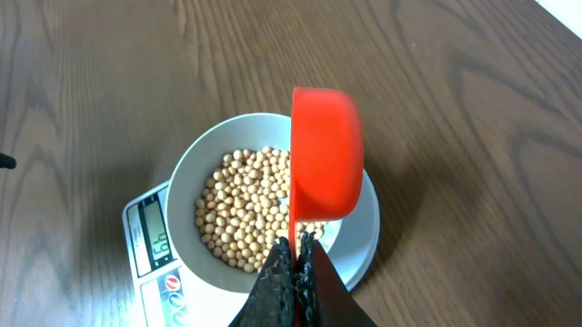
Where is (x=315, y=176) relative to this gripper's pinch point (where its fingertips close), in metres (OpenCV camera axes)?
(0.009, -0.030, 0.002)

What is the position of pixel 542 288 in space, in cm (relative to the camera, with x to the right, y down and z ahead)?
(18.4, 9.2, 21.2)

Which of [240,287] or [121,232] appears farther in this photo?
[121,232]

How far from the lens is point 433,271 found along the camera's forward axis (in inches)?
9.01

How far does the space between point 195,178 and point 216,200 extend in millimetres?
24

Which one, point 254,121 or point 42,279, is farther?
point 42,279

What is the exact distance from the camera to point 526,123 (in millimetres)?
255

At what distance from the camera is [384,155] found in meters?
0.269

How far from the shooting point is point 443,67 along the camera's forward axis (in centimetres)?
28.9

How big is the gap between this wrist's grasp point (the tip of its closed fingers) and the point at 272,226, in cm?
12.2

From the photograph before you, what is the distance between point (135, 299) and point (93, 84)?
10.74 inches

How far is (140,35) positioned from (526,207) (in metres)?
0.464

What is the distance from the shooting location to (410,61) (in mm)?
299

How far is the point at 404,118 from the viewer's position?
0.278 metres

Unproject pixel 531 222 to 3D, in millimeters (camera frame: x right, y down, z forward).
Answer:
(190, 47, 228)

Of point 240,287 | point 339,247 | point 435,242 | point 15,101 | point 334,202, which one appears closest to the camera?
point 334,202

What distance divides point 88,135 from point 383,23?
361mm

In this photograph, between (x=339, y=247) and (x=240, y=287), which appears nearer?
(x=240, y=287)

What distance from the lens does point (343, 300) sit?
0.203ft

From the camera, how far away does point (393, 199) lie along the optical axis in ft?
0.833

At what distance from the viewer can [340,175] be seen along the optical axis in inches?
3.85

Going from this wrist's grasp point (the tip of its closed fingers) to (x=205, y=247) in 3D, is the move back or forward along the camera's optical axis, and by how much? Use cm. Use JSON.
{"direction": "forward", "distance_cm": 11.7}

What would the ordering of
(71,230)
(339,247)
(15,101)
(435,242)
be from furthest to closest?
(15,101) → (71,230) → (435,242) → (339,247)

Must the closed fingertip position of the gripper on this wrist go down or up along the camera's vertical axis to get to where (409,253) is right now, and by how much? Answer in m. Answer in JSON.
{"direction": "down", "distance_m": 0.039}

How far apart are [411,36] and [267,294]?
0.321 m

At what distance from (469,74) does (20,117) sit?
530 millimetres

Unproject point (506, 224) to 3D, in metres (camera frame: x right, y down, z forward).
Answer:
(0.173, 0.050, 0.231)
